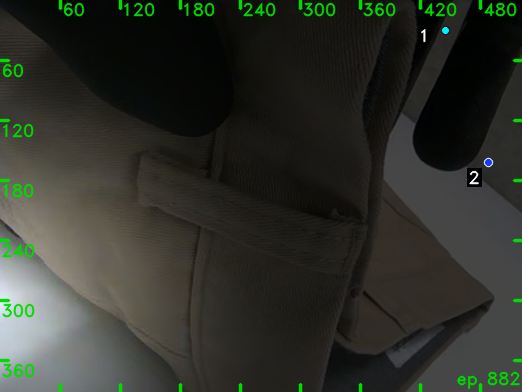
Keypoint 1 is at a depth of 63.5 centimeters.
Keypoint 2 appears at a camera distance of 65.7 centimeters.
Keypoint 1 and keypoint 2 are 18.1 centimeters apart.
